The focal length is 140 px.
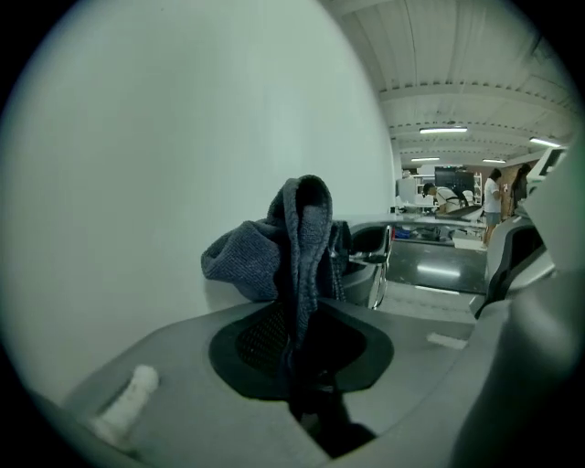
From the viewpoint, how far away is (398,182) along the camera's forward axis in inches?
119.40

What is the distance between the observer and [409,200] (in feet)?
9.373

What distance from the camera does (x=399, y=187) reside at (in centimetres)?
301.2

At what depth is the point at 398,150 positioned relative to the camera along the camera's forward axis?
315.9 cm

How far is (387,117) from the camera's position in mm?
2103

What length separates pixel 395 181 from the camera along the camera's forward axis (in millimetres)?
3043
